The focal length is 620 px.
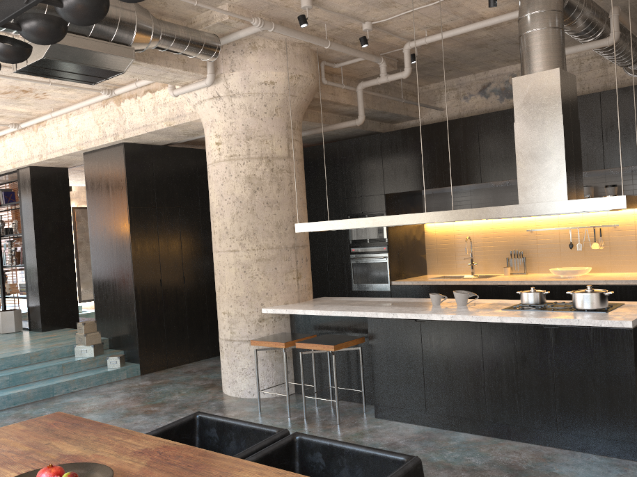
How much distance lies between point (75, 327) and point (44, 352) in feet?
7.40

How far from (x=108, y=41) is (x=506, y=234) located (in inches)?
229

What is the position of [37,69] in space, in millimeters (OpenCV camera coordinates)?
(-2116, -1279, 4729)

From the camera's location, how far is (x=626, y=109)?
6.51 metres

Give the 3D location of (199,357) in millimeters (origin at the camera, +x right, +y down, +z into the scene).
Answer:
(-1681, 1678, 8745)

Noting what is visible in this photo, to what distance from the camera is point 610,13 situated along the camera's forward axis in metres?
5.44

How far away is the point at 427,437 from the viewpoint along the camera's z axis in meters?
4.85

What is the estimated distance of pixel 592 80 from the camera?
7693 millimetres

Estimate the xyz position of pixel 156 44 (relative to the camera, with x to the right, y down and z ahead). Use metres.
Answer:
(-1.32, -1.59, 5.11)

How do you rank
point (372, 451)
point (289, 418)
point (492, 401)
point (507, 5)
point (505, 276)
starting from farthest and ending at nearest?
point (505, 276) > point (507, 5) > point (289, 418) > point (492, 401) > point (372, 451)

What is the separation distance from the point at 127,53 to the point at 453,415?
12.6 feet

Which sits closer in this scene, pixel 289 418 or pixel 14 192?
pixel 289 418

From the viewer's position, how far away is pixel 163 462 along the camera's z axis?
256 cm

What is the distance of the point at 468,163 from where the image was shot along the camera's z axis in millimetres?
7734

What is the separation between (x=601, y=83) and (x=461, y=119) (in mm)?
1778

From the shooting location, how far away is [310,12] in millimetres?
5933

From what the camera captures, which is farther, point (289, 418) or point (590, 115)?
point (590, 115)

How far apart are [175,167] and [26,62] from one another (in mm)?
4008

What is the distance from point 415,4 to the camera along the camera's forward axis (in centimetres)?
589

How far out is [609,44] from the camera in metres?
5.45

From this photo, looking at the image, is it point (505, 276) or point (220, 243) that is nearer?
point (220, 243)

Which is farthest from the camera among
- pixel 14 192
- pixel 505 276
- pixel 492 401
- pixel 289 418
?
pixel 14 192

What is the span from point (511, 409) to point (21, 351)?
6.09m
